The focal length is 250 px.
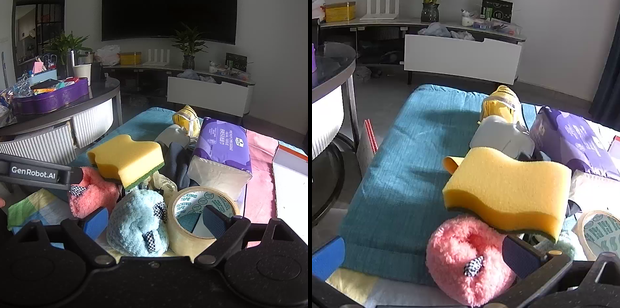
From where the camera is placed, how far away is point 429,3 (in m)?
1.219

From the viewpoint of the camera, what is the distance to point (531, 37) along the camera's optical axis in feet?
4.999

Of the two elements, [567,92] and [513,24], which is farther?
[567,92]

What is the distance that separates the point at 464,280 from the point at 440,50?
120.8 cm

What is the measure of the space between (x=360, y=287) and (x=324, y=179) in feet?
2.389

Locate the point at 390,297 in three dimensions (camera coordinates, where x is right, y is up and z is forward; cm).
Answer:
(-6.1, -12.1, 17.4)

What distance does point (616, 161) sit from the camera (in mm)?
427

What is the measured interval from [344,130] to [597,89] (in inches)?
66.93

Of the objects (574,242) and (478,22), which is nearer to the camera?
(574,242)

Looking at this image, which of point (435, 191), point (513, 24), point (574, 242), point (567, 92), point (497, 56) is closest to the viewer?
point (574, 242)

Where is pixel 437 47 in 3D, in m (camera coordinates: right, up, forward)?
(-0.129, 0.551, 1.165)

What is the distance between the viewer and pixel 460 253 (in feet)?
0.503

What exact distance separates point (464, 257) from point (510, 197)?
0.175 feet

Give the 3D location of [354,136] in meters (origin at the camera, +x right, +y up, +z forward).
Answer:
(-0.384, 0.066, 0.785)

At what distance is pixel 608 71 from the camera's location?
146.5 cm

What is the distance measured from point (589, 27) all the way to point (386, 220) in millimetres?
1828

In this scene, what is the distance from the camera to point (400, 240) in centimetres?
22.2

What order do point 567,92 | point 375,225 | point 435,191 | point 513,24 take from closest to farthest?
point 375,225, point 435,191, point 513,24, point 567,92

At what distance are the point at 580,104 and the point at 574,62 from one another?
33.5 centimetres

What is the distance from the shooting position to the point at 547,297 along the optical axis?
62mm

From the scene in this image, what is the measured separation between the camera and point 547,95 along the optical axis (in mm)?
1753

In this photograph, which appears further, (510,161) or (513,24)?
(513,24)

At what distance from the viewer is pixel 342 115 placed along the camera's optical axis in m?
0.632
